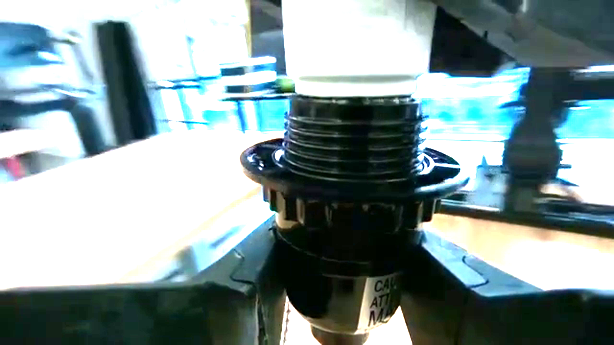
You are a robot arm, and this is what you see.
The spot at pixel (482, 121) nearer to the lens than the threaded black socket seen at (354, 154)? No
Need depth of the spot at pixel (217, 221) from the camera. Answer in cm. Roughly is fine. The camera is 56 centimetres from the spot at pixel (217, 221).
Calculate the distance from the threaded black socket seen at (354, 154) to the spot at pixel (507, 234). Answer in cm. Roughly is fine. 53 centimetres or so.
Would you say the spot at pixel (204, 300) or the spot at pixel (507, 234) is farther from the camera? The spot at pixel (507, 234) is the more distant one.
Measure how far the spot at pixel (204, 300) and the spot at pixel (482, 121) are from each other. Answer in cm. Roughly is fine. approx 341 centimetres
